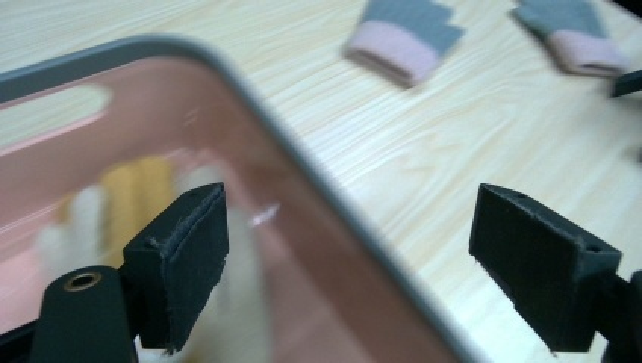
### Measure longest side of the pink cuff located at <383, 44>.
8.0cm.

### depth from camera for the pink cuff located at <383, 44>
30.8cm.

